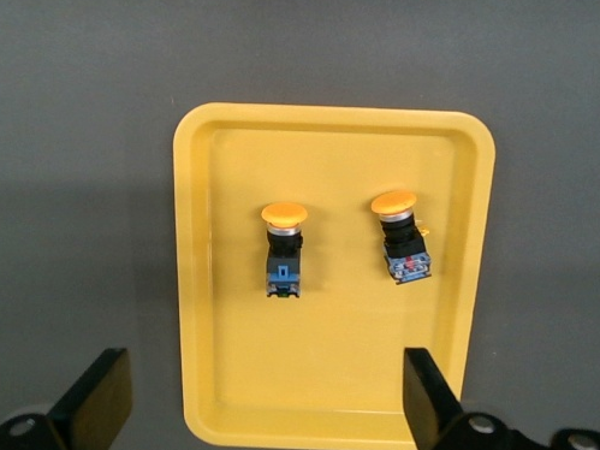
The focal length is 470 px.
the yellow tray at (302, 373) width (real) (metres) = 0.266
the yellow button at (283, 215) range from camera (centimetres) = 39.4
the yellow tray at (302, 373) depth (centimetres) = 47.2
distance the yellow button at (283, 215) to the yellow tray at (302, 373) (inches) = 7.2
